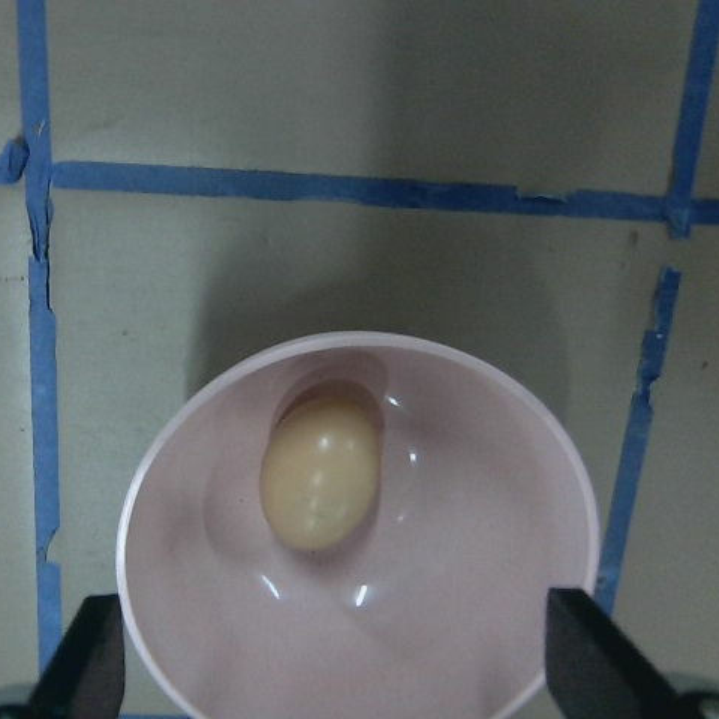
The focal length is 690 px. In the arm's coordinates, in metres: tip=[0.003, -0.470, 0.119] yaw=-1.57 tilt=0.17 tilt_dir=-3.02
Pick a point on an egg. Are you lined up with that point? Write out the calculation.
Egg: pixel (322, 456)
Where the gripper would land: (304, 456)
Offset right in the image ≈ 0.007 m
Offset up in the image ≈ 0.000 m
Image right, in the arm's axes = (cos(yaw), sin(yaw)) = (cos(-1.57), sin(-1.57)) = (0.001, -1.000)
Image up, in the arm's axes = (-sin(yaw), cos(yaw)) = (1.000, 0.001)
Move = offset right × image right + offset up × image up = 0.007 × (0.001, -1.000) + 0.000 × (1.000, 0.001) = (0.000, -0.007) m
Goal = tip + move = (0.003, -0.470) + (0.000, -0.007) = (0.003, -0.477) m
Length of the move = √(0.000² + (-0.007)²) = 0.007 m
Lined up (within 0.02 m)? 0.007 < 0.02, so yes
